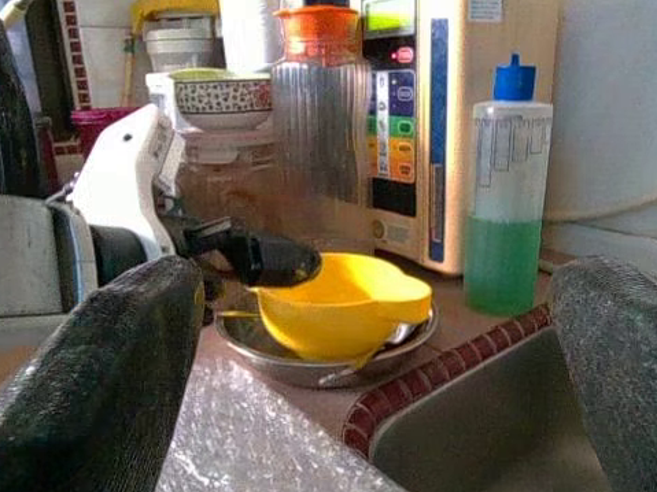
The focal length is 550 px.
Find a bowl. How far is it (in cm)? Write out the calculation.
Pixel: (216, 99)
Endpoints: (176, 99), (270, 99)
Size in the image = 270 − 176 = 94 px
True size ≈ 9.3 cm
Distance from the camera = focal length × true size ÷ size in the image = 550 × 9.3 ÷ 94 = 54.4 cm
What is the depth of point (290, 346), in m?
0.374
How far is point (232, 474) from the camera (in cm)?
26.7
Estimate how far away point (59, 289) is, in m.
0.220
